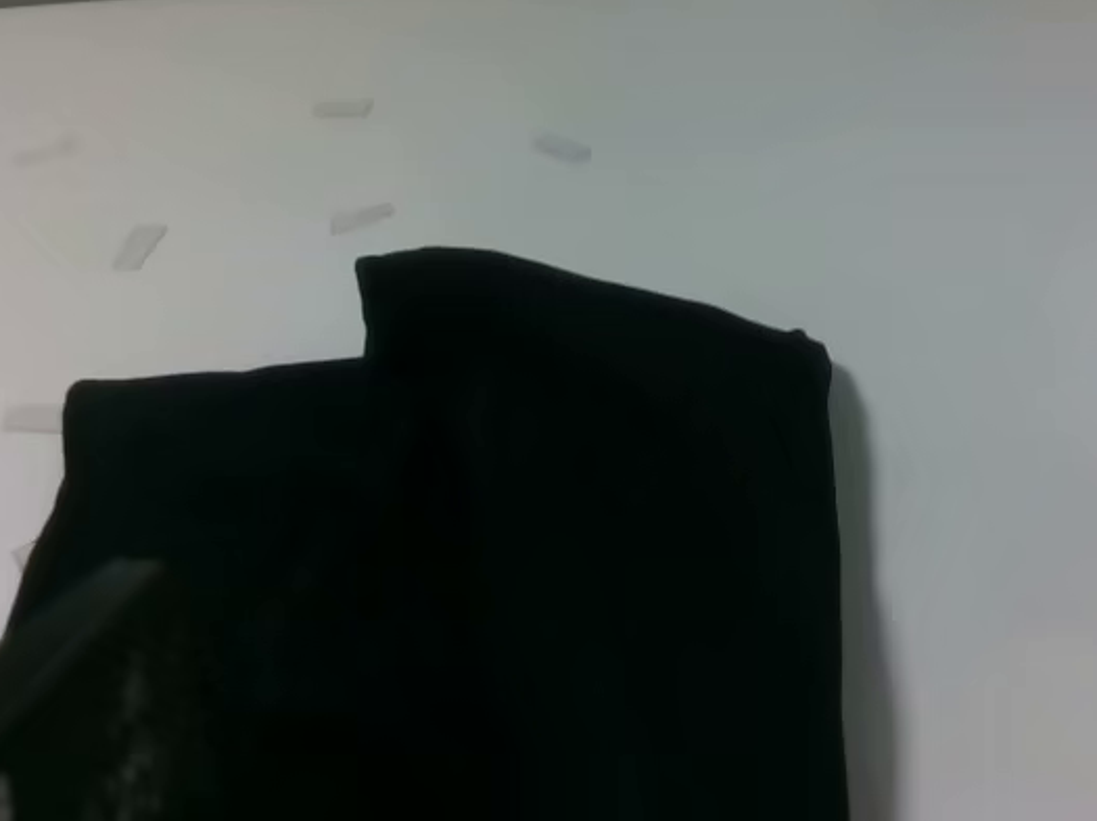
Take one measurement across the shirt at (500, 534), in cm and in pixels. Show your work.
Real span: about 29.7 cm
Opposite edges: (44, 534), (836, 534)
Apparent span = 836 - 44 = 792 px
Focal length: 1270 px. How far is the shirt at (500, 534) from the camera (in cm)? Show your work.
Depth = focal length * real span / apparent span = 1270 * 29.7 / 792 = 47.6 cm
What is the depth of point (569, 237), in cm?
60.3
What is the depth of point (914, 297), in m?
0.55
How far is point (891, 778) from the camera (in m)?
0.41
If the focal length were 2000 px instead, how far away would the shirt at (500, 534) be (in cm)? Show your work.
Depth = focal length * real span / apparent span = 2000 * 29.7 / 792 = 75.0 cm
